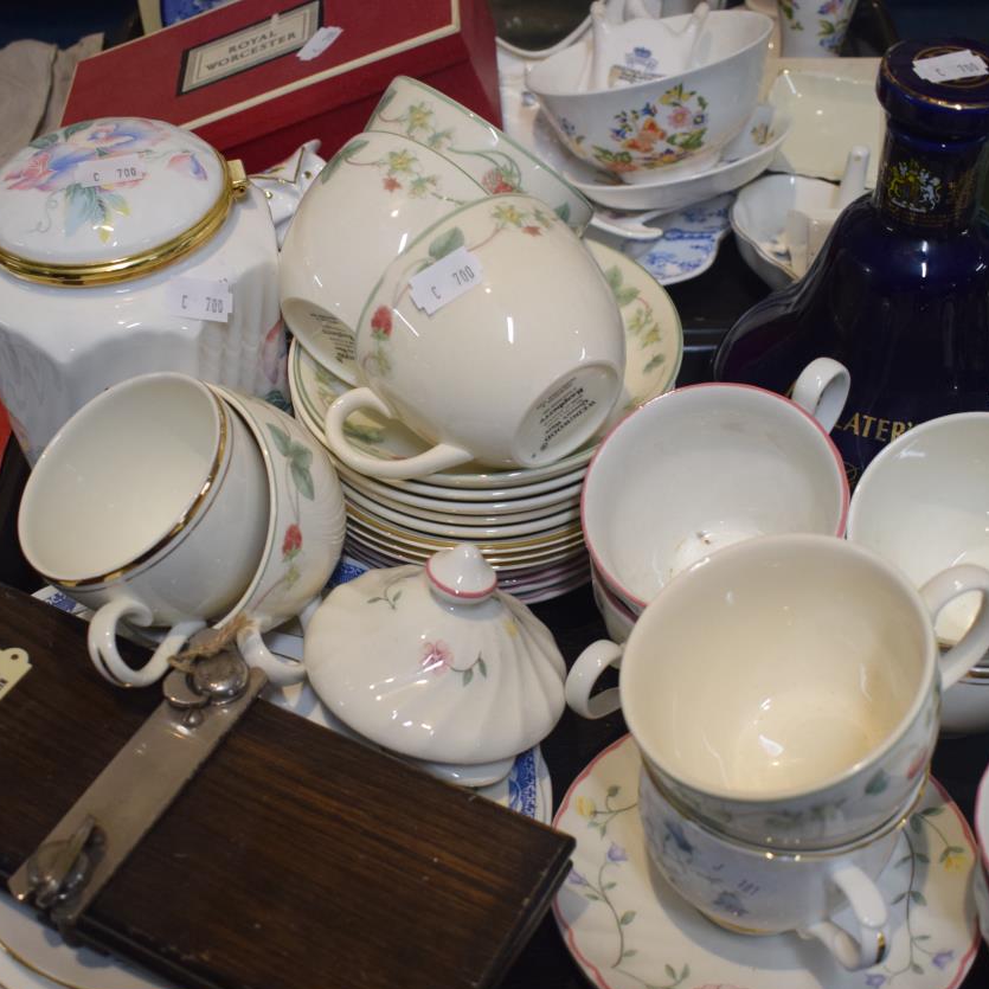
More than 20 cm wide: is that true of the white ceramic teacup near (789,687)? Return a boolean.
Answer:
false
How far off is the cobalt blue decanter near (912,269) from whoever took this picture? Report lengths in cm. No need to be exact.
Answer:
68 cm
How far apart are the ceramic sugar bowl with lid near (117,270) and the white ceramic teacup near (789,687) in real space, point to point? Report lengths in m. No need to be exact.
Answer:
0.32 m
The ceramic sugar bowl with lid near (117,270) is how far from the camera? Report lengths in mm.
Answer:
701 mm
